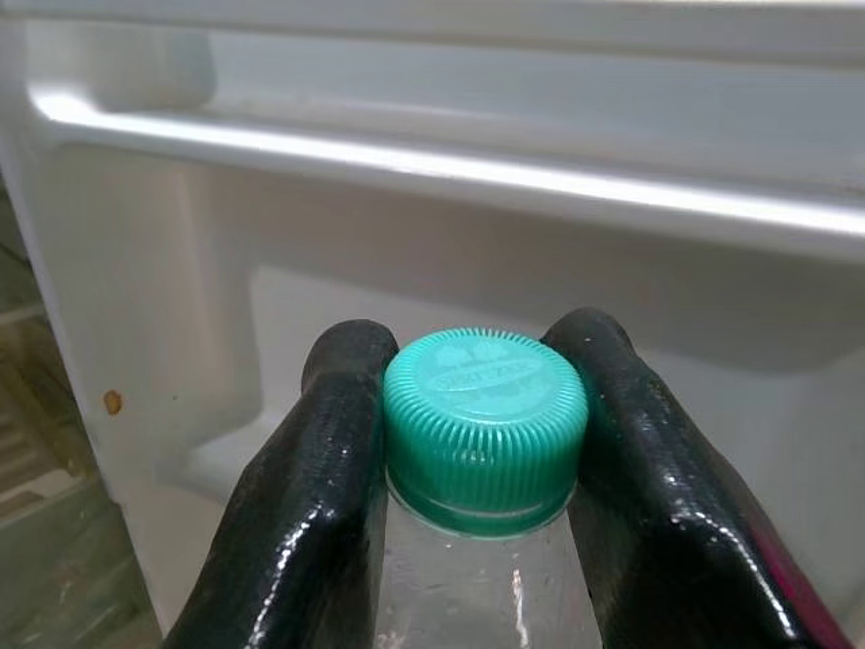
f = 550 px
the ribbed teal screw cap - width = 1.0 inches
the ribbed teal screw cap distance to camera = 2.8 inches
